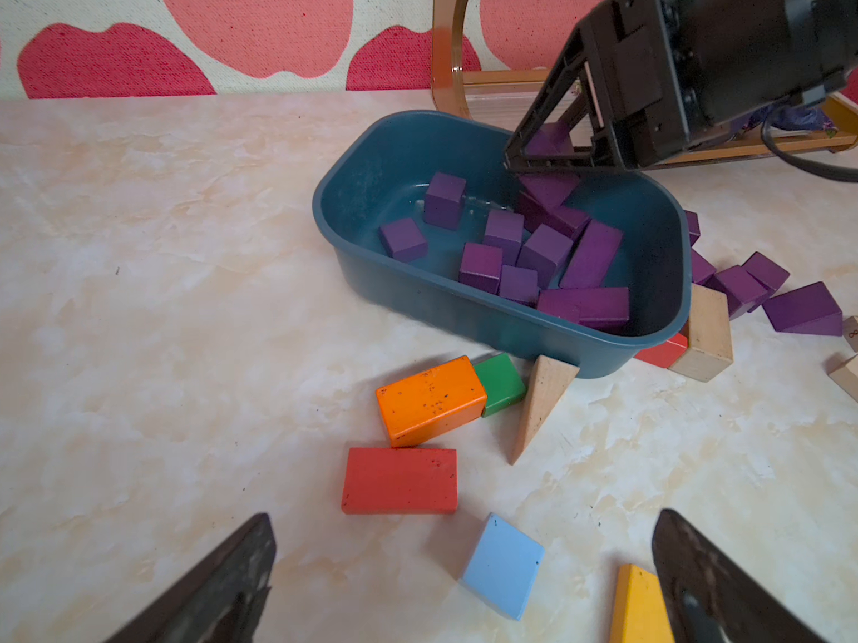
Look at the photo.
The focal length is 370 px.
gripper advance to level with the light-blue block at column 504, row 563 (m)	0.04
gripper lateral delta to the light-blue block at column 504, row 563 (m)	right by 0.02
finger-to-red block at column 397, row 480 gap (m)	0.11
